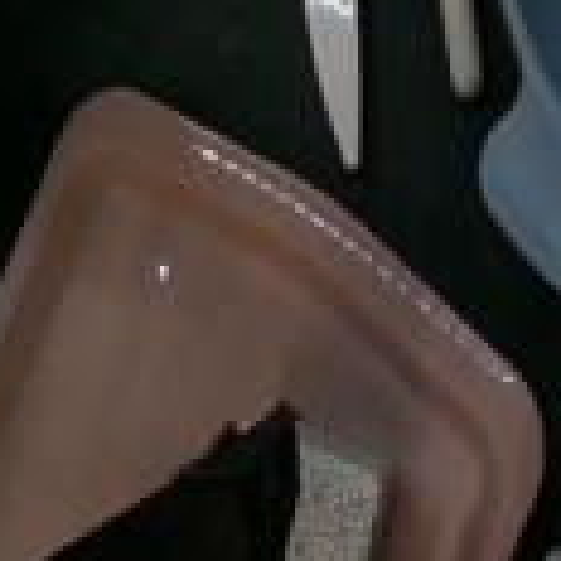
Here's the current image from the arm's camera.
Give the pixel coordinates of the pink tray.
(84, 403)

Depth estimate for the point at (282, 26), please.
23.7 centimetres

